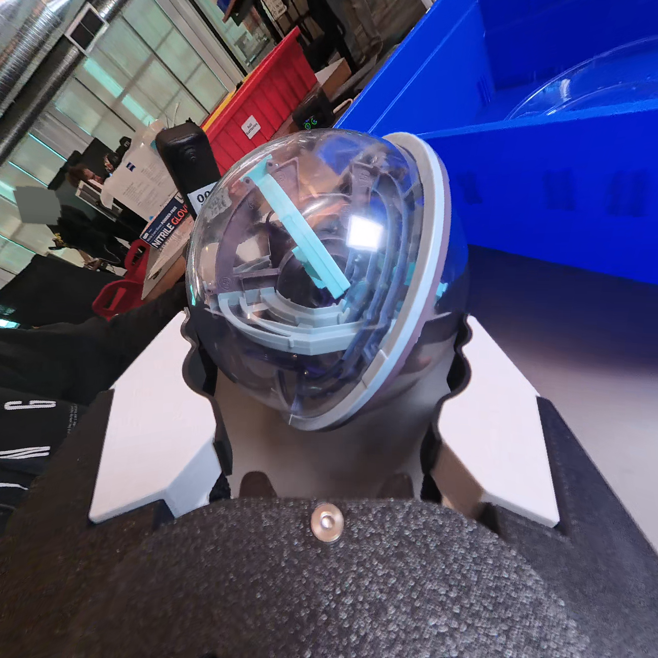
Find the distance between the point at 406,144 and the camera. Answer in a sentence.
Along the camera's viewing axis, the point at 406,144 is 0.120 meters out.
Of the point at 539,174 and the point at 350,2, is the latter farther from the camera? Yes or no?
Yes
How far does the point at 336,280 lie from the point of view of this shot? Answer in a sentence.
The z-distance from the camera to the point at 336,280 is 0.103 meters.
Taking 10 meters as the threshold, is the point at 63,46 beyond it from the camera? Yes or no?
No
